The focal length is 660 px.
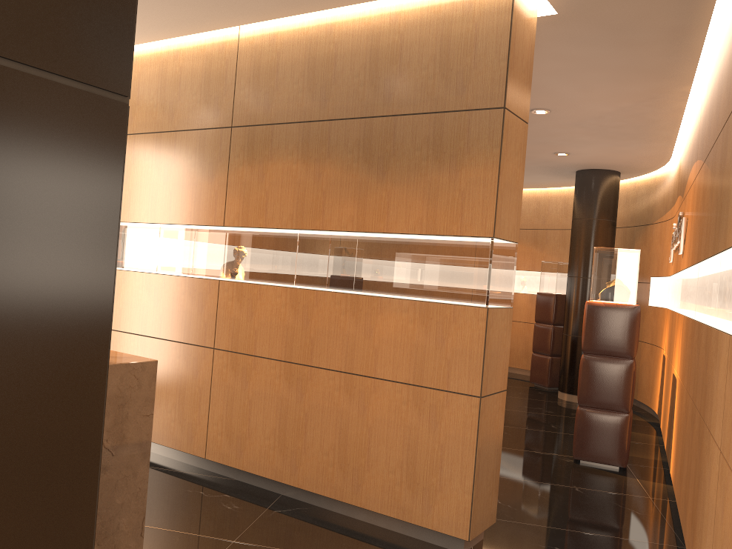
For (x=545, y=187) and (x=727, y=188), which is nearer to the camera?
(x=727, y=188)

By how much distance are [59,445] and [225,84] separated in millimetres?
4470

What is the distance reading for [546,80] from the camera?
5474mm

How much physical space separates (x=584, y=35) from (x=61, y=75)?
4.28 metres

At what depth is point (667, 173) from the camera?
29.0 ft

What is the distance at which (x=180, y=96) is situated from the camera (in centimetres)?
524

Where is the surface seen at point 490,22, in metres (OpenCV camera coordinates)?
(0.73, -1.47, 3.82)

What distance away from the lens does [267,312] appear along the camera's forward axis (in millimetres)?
4656

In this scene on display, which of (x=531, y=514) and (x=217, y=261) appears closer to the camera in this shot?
(x=531, y=514)

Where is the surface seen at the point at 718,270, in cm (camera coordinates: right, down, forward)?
(190, -2, 354)

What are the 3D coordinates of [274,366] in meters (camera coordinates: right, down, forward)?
(-0.64, 0.64, 4.60)

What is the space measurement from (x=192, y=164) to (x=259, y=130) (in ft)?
2.35

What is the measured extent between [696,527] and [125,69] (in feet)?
12.3

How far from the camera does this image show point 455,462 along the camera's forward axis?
3.83 m

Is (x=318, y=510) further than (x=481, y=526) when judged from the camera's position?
Yes

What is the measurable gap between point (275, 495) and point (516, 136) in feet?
9.45

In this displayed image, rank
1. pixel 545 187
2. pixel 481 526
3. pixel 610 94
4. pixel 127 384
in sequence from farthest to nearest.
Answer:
pixel 545 187, pixel 610 94, pixel 481 526, pixel 127 384

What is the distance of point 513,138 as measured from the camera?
3.90 meters

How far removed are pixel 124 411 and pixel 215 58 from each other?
10.6 ft

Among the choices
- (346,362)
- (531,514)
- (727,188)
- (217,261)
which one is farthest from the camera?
(217,261)

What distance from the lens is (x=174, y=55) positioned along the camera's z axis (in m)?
5.30

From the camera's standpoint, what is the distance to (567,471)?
5.74 meters

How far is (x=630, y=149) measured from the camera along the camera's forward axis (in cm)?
783
